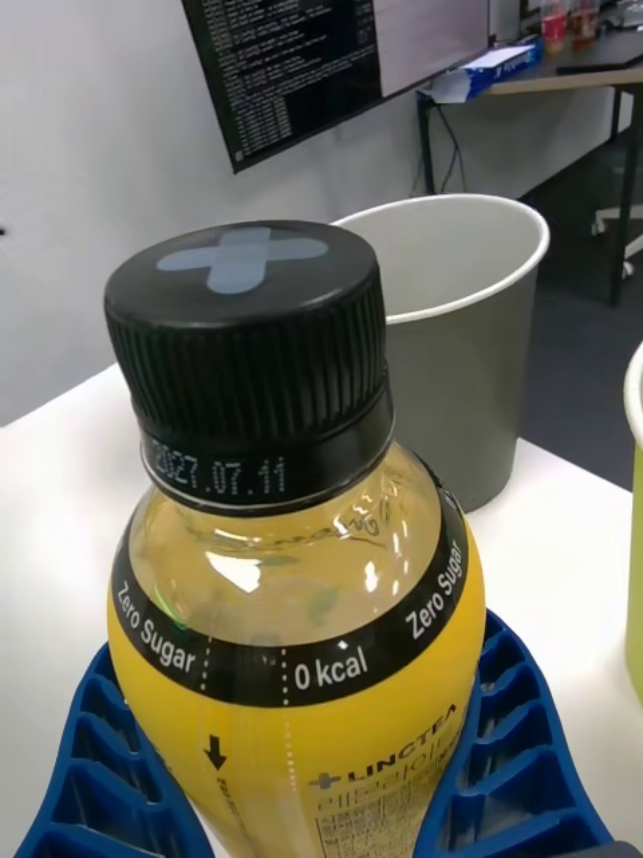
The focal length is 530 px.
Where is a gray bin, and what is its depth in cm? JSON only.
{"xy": [469, 421], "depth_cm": 40.1}
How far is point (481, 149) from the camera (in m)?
2.298
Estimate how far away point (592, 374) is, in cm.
163.0
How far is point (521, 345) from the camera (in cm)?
38.7
